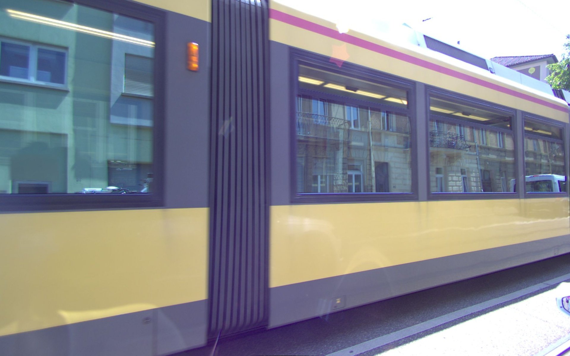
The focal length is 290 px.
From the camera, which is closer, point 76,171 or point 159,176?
point 76,171

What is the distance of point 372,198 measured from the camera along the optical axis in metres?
2.92

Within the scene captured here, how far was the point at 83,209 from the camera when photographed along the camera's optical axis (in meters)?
3.83

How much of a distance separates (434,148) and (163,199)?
117 inches

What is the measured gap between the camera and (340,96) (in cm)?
280

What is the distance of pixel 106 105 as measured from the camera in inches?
70.6

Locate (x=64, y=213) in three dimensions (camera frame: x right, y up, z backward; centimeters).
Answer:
(-294, -42, -386)

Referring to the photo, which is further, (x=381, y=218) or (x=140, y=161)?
(x=381, y=218)

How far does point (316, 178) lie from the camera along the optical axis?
257 centimetres

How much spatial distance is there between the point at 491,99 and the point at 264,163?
367 centimetres

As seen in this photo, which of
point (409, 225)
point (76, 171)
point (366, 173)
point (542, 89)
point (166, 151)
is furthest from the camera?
point (542, 89)

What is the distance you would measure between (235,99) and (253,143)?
343 mm

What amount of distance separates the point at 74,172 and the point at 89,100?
43 cm

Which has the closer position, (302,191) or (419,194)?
(302,191)

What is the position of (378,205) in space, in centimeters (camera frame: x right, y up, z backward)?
(92, -24, -294)

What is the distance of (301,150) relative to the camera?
2.63 m

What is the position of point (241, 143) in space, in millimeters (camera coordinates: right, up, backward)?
(-354, 270, -2251)

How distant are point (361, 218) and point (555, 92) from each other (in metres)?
5.98

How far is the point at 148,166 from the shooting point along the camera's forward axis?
6.57ft

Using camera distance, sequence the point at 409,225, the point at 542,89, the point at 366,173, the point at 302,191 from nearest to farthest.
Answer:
1. the point at 302,191
2. the point at 409,225
3. the point at 366,173
4. the point at 542,89

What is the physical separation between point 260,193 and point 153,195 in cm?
77

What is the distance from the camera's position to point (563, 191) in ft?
17.4

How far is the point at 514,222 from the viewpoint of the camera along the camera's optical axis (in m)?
4.37
